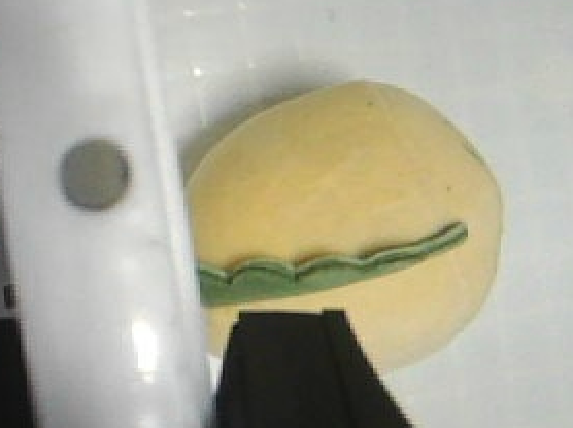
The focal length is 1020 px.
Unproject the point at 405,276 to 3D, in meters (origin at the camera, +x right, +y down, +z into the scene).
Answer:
(0.029, 0.015, 0.263)

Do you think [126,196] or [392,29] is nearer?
[126,196]

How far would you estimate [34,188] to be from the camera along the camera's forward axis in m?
0.08

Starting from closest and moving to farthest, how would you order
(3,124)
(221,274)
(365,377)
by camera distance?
1. (3,124)
2. (365,377)
3. (221,274)

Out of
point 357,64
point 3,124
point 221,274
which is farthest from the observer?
point 357,64

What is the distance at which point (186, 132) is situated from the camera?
0.986 ft

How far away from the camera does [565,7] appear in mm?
342

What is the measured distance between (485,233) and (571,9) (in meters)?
0.10

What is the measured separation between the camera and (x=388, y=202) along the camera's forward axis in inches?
10.21

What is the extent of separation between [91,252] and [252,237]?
17.8 centimetres

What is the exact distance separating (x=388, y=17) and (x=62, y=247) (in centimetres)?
25.9

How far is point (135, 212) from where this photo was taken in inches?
3.09

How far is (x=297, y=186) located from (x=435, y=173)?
0.04m

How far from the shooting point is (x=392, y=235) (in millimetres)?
259

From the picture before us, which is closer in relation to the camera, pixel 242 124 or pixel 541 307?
pixel 242 124

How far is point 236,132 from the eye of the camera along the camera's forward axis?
27.8 centimetres

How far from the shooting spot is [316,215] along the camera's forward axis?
0.837ft

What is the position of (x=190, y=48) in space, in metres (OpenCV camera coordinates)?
(-0.029, -0.051, 0.307)

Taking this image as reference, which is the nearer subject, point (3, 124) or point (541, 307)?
point (3, 124)

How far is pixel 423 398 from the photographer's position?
331mm

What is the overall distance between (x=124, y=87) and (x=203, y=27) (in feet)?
0.77

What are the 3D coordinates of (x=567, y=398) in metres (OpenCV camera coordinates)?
(0.089, 0.058, 0.350)
